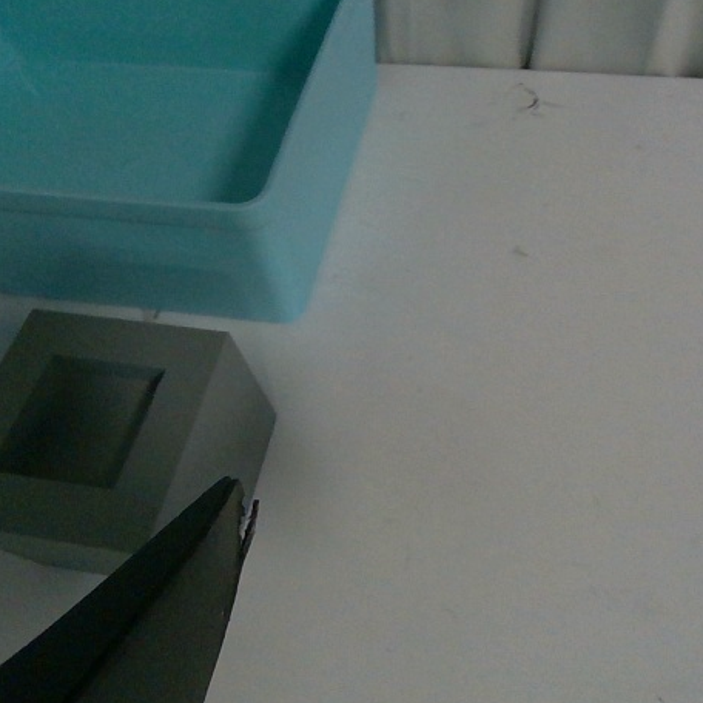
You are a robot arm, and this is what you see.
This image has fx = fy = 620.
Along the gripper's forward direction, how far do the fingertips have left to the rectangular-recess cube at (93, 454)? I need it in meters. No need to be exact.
0.10
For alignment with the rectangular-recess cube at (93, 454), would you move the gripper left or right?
left
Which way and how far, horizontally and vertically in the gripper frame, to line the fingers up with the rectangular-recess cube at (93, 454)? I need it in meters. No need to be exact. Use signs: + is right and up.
[-0.13, -0.08]
